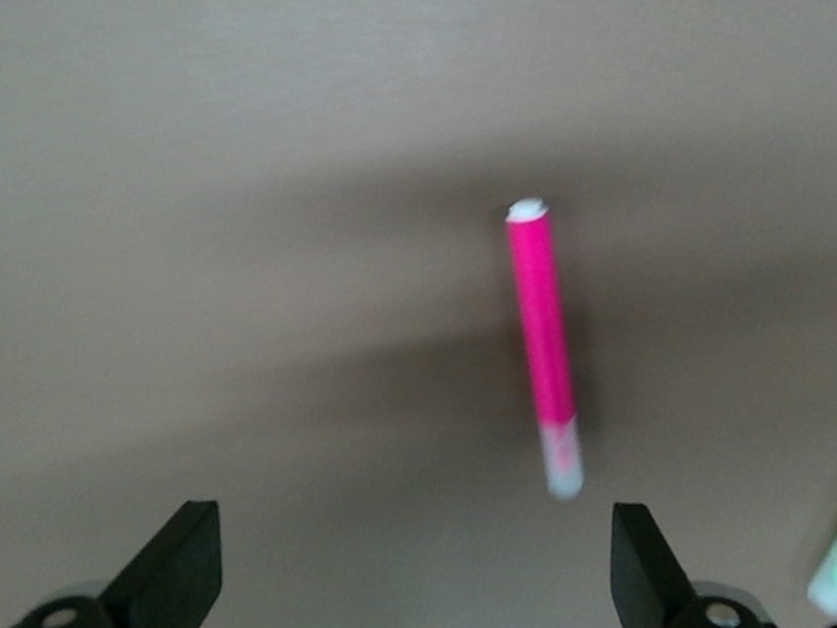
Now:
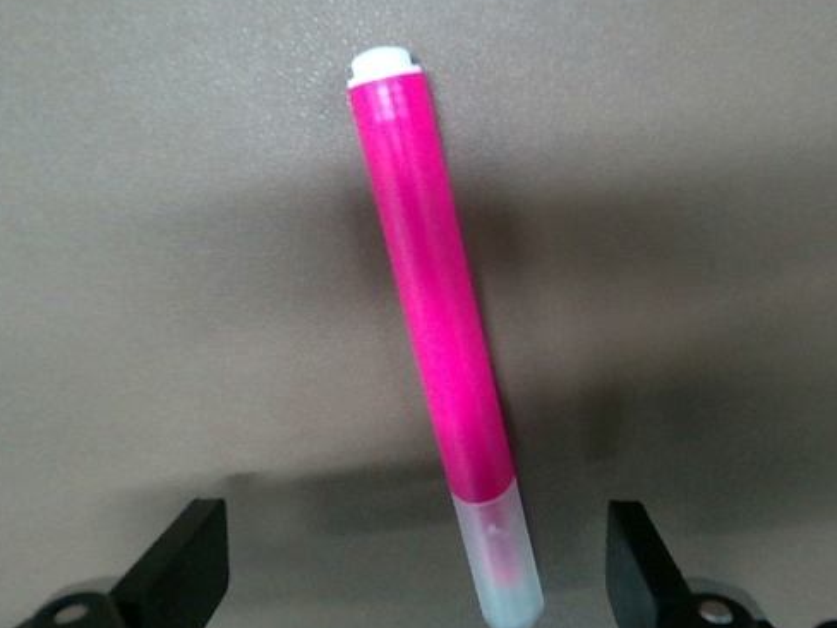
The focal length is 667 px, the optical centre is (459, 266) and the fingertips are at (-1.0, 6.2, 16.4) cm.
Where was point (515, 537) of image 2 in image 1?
[571, 447]
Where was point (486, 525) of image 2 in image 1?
[557, 440]
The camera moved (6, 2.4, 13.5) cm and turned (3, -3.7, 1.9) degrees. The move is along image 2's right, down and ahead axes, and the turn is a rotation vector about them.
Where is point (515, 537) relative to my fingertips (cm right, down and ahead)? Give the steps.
In image 1: (571, 447)
Lens distortion: small
Corrected for the turn = (571, 447) rotated by (-3, 3.7, -1.9) degrees = (625, 483)
Shift in x = 625 - 515 = 110 px
Pixels from centre = 625 - 459 = 166 px
Depth = (focal length * move right - pixels from centre * move ahead) / shift = (667 * 6 - 166 * 13.5) / 110 = (4002 - 2241) / 110 = 1761 / 110 = 16.0 cm
Right of the camera = (x - centre x) * depth / focal length = (515 - 459) * 16.0 / 667 = 1.3 cm
Down from the camera = (y - centre y) * depth / focal length = (537 - 266) * 16.0 / 667 = 6.5 cm
Offset = (right, down, depth) - fingertips = (1.3, 6.5, 16.0) - (-1.0, 6.2, 16.4) = (2.3, 0.3, -0.4) cm
Between the fingers? maybe
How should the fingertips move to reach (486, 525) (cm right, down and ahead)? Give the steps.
In image 1: (557, 440)
Lens distortion: small
Corrected for the turn = (557, 440) rotated by (-3, 3.7, -1.9) degrees = (610, 476)
Shift in x = 610 - 486 = 124 px
Pixels from centre = 610 - 459 = 151 px
Depth = (focal length * move right - pixels from centre * move ahead) / shift = (667 * 6 - 151 * 13.5) / 124 = (4002 - 2038.5) / 124 = 1963.5 / 124 = 15.8 cm
Right of the camera = (x - centre x) * depth / focal length = (486 - 459) * 15.8 / 667 = 0.6 cm
Down from the camera = (y - centre y) * depth / focal length = (525 - 266) * 15.8 / 667 = 6.1 cm
Offset = (right, down, depth) - fingertips = (0.6, 6.1, 15.8) - (-1.0, 6.2, 16.4) = (1.6, -0.1, -0.6) cm
Between the fingers? yes
